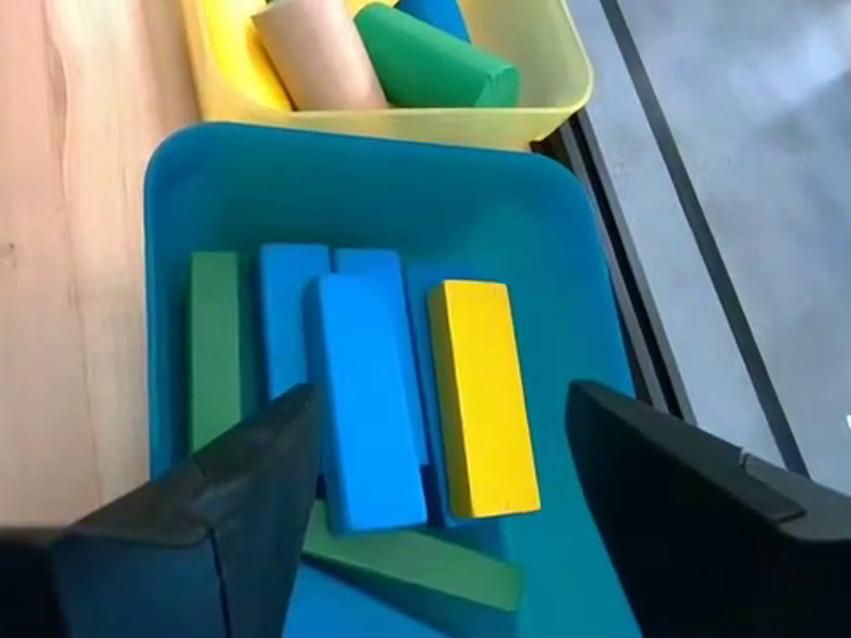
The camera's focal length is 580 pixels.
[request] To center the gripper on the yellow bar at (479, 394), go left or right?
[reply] Should be right.
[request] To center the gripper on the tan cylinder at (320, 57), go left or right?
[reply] Should be left.
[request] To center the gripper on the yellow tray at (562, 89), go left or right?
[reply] Should be right.
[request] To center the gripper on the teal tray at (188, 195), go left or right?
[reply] Should be left.
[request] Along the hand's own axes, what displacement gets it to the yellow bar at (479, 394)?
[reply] Shift 20 millimetres right, 31 millimetres down and 66 millimetres forward.
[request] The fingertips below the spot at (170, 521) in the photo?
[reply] No.
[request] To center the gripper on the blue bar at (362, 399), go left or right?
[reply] Should be left.
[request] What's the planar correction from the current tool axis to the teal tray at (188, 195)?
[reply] To center the teal tray at (188, 195) on the tool axis, the gripper moves 61 millimetres left and 32 millimetres up.
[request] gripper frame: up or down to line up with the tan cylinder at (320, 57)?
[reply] It's up.
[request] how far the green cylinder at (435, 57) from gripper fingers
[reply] That's about 134 millimetres.
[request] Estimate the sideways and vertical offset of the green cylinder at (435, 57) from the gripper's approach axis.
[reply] It's 7 millimetres right and 69 millimetres up.
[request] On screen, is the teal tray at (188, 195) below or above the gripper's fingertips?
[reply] In the picture, the teal tray at (188, 195) is above the gripper's fingertips.
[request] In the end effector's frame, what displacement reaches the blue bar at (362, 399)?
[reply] Measured from the fingertips in gripper coordinates, the blue bar at (362, 399) lies 17 millimetres left, 28 millimetres down and 56 millimetres forward.
